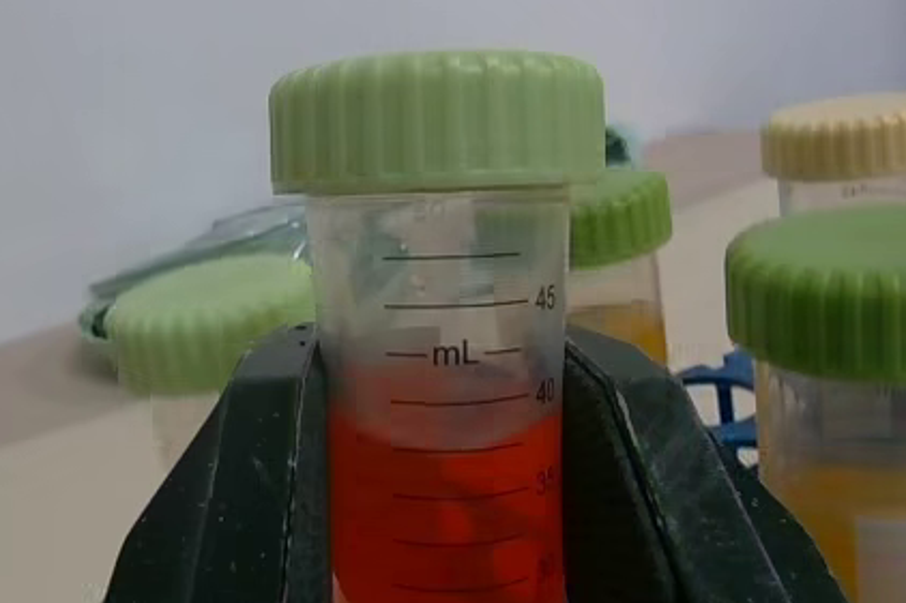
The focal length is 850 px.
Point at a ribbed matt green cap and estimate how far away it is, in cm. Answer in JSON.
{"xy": [396, 123], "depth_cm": 7.6}
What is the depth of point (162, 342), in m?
0.132
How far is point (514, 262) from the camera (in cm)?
8.3
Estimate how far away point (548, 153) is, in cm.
7.9
